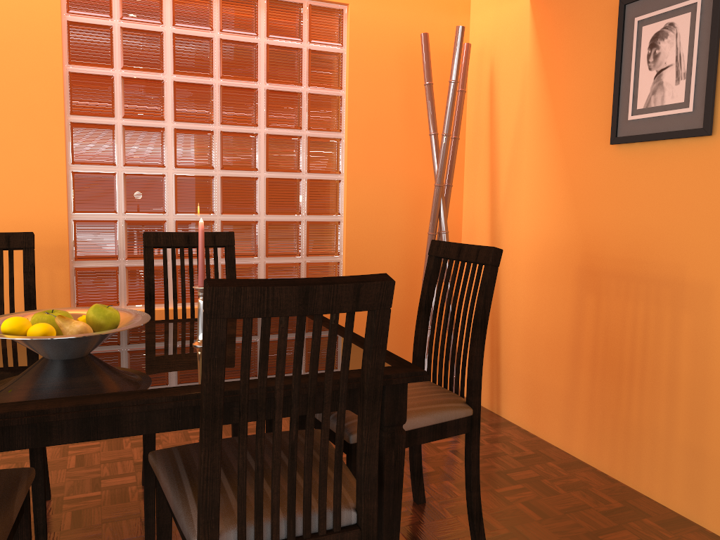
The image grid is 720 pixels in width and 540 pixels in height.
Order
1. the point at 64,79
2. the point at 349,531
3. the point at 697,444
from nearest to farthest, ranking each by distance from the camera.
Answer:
1. the point at 349,531
2. the point at 697,444
3. the point at 64,79

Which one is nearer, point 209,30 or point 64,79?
point 64,79

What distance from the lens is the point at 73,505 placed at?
6.02 ft

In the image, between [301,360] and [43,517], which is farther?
[43,517]

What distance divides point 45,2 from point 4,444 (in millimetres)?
1753

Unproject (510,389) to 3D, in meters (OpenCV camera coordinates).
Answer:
(0.63, 0.50, 2.60)

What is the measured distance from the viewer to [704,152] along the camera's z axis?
1.75m

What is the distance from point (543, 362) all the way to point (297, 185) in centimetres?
122

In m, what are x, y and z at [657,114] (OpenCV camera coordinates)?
(0.89, -0.46, 1.87)

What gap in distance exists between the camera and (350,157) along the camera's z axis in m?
2.66

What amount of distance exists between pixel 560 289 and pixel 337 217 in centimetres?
97

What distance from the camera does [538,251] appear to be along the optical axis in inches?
95.1

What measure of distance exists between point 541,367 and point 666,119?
103 cm

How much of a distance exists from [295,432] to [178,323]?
800 millimetres

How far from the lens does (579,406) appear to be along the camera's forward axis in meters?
2.23

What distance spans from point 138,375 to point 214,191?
140 centimetres

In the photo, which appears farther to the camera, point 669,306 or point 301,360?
point 669,306

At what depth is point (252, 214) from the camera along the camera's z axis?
8.32 feet

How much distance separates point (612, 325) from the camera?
2083mm

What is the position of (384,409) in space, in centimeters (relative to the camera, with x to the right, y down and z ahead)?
(5, 28, 125)

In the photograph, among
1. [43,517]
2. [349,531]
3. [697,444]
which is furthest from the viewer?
[697,444]

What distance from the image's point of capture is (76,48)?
2229 mm

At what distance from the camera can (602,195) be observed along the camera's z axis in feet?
6.90
